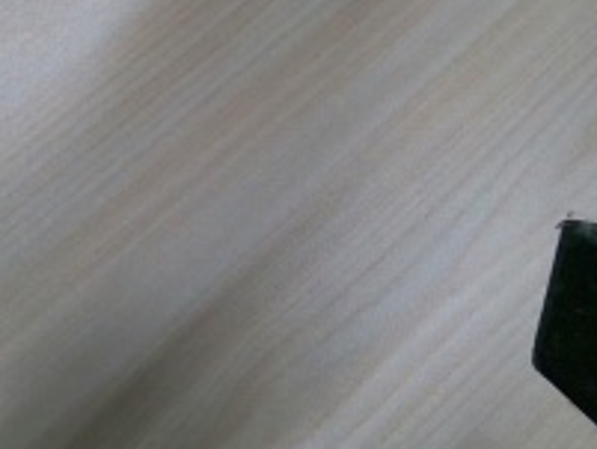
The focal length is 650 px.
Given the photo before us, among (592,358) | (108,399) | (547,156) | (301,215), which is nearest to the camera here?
(592,358)

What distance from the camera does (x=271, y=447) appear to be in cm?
14.1

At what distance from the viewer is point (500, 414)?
15.9 cm

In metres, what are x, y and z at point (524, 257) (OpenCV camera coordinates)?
(0.053, 0.008, 0.168)

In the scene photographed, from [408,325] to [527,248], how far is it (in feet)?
0.121

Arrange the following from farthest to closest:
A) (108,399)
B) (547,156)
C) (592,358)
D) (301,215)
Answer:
(547,156)
(301,215)
(108,399)
(592,358)

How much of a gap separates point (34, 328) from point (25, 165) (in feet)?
0.118

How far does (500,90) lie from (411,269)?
0.053 m

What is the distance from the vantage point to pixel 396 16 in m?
0.169

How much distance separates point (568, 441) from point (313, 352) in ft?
0.214

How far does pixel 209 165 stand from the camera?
14.7 centimetres

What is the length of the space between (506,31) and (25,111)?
0.123m

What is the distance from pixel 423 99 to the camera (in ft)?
0.550

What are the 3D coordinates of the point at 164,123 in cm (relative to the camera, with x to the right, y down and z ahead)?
(-3.1, -2.3, 14.6)

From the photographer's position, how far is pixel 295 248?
15.0 centimetres

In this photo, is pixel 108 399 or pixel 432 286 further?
pixel 432 286

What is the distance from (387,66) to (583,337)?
0.301 ft

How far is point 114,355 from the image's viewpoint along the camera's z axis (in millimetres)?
133

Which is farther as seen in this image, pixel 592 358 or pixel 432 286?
pixel 432 286

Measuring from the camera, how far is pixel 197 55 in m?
0.151

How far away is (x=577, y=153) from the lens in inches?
7.02

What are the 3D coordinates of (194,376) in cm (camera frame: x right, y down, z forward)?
(-2.3, 3.3, 13.8)
